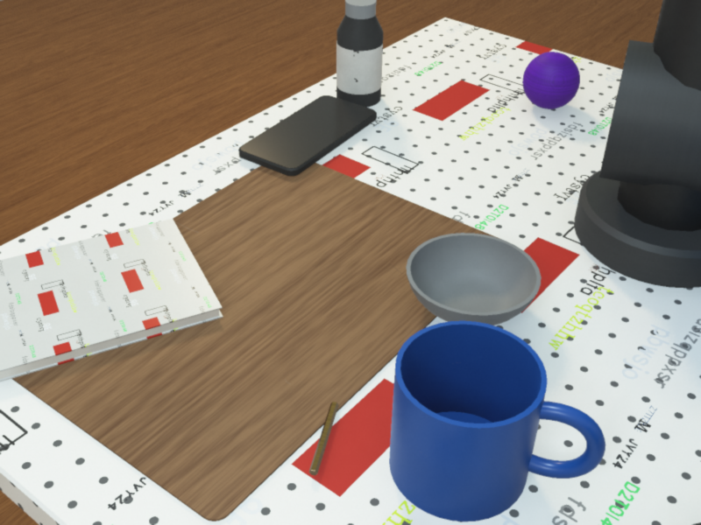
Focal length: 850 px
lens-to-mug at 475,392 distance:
518 mm
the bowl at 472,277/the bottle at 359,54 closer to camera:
The bowl
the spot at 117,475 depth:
494 mm
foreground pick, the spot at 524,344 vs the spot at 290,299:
The spot at 524,344
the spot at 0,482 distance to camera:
508 mm
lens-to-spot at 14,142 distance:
2650 mm
